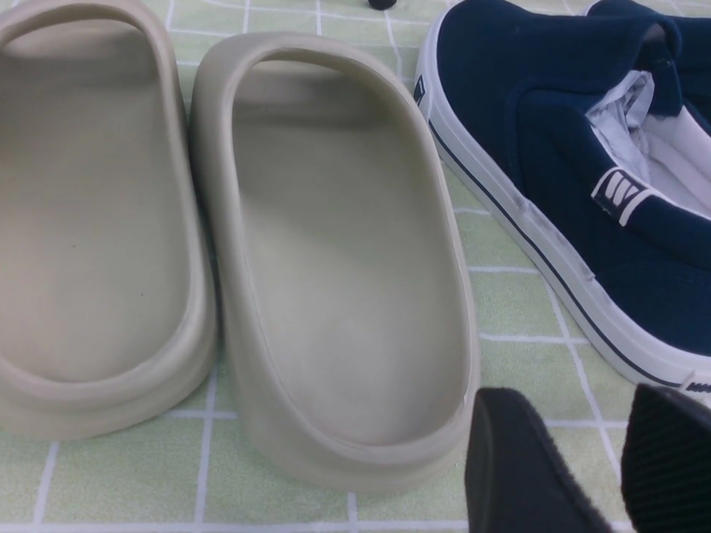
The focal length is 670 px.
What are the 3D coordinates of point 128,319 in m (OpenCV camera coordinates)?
(-0.090, 0.021, 0.260)

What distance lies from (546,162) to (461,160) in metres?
0.05

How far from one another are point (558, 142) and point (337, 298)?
12.8cm

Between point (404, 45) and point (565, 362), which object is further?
point (404, 45)

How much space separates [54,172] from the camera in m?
0.30

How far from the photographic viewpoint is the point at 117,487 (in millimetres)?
240

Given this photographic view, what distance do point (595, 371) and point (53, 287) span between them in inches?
9.46

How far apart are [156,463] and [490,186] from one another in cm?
21.5

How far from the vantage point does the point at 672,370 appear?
29.6 centimetres

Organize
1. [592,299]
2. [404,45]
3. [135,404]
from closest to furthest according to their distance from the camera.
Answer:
1. [135,404]
2. [592,299]
3. [404,45]

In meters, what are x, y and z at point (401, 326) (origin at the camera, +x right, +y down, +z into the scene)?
(0.019, 0.025, 0.282)

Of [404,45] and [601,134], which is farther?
[404,45]

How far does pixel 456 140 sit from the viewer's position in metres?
0.36

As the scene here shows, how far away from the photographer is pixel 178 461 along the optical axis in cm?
25.1

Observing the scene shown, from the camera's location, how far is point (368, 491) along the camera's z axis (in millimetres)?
239

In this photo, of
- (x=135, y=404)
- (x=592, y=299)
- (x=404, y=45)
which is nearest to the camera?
(x=135, y=404)

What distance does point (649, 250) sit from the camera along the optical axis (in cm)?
28.5

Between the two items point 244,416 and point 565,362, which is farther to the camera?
point 565,362

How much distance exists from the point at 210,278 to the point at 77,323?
0.179ft

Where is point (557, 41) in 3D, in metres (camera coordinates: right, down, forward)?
(0.097, -0.108, 0.331)

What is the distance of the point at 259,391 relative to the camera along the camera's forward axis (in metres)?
0.22

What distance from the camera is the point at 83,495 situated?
23.6 centimetres

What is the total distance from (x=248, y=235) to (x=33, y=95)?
128 mm
